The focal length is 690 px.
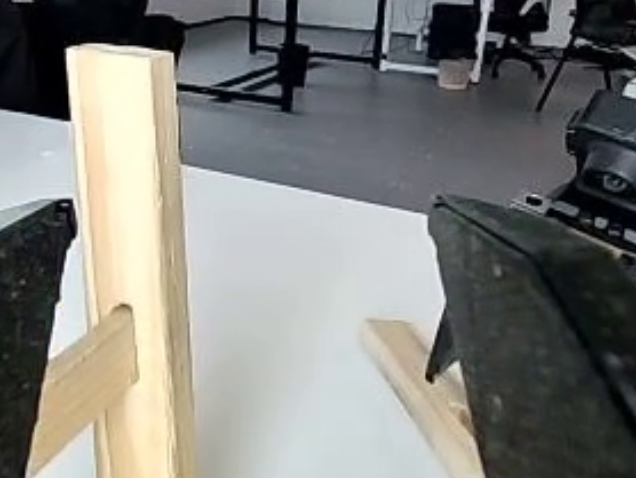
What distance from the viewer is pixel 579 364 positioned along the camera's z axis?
6.6 centimetres

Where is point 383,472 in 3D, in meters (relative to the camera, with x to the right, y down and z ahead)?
(0.032, 0.120, 0.381)

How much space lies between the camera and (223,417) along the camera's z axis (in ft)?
1.33

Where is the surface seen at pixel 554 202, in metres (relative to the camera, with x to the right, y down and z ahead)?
(0.109, -0.018, 0.341)

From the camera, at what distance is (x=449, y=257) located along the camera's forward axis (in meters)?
0.10

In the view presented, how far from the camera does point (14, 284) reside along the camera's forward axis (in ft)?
0.25

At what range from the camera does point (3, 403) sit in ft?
0.24

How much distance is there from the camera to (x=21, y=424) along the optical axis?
8.0 cm

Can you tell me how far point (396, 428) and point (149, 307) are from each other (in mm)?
221

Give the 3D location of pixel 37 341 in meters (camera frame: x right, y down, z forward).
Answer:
(-0.035, 0.013, 0.085)

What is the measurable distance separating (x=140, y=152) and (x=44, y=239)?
0.427ft

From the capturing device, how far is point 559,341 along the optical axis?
69 millimetres

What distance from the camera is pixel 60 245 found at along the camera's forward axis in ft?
0.31

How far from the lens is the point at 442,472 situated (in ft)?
1.27
